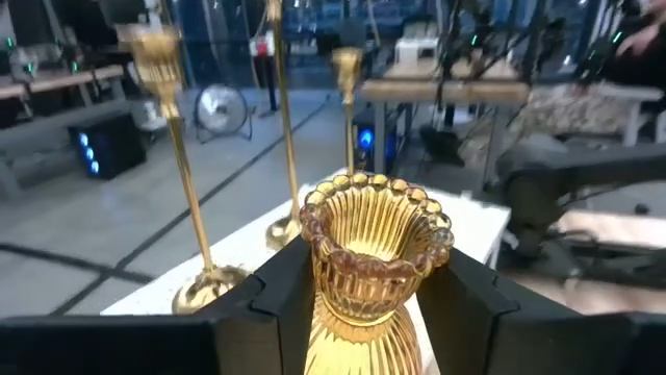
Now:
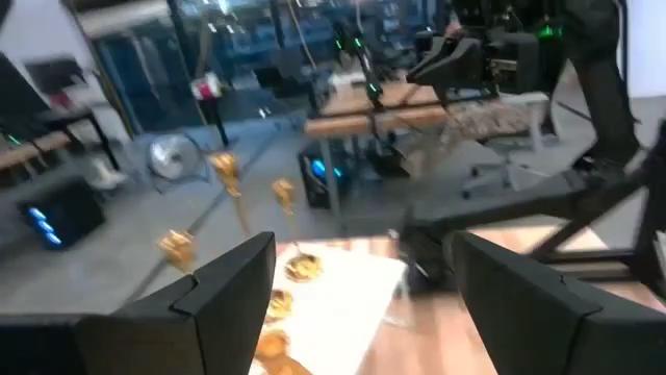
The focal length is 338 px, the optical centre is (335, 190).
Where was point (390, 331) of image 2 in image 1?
hidden
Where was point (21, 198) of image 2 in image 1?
[73, 123]
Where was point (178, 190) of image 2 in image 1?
[219, 143]
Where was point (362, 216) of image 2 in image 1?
hidden
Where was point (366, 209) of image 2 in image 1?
hidden
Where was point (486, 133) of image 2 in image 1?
[566, 129]
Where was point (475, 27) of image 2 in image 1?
out of view
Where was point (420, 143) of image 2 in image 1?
[484, 127]
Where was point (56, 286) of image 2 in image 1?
[89, 213]
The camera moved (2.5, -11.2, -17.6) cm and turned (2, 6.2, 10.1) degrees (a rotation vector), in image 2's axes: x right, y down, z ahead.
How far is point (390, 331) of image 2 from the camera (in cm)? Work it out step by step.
Same point in image 1: hidden, so can't triangulate
Depth by eye: about 60.8 cm
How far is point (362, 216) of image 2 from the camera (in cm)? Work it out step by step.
Same point in image 1: hidden, so can't triangulate
Depth by eye: about 231.7 cm
